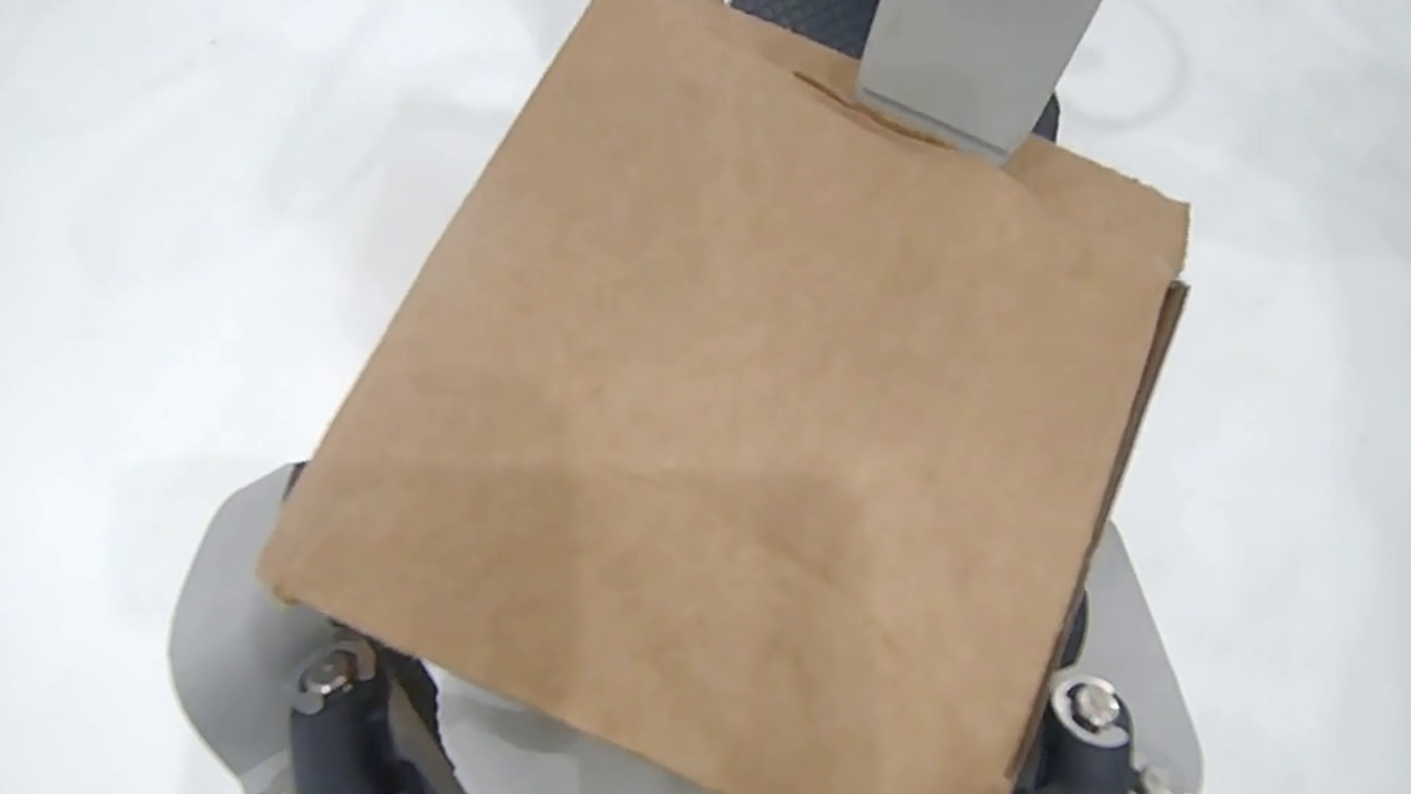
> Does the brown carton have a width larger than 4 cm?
yes
